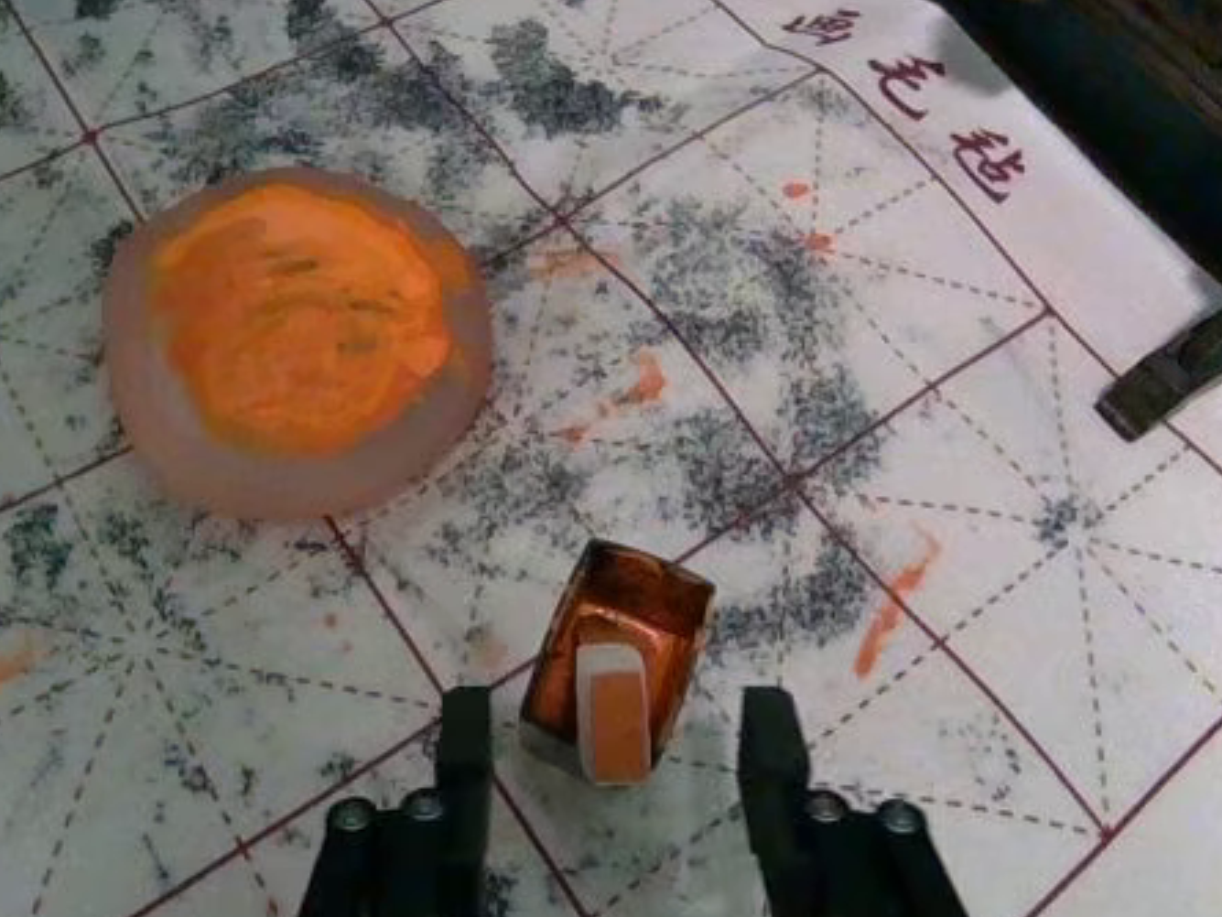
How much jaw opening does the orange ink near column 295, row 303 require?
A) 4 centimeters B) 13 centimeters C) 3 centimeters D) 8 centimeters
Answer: D
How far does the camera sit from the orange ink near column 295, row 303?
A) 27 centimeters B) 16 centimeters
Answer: A
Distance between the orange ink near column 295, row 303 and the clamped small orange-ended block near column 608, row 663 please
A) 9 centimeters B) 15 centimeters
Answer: B
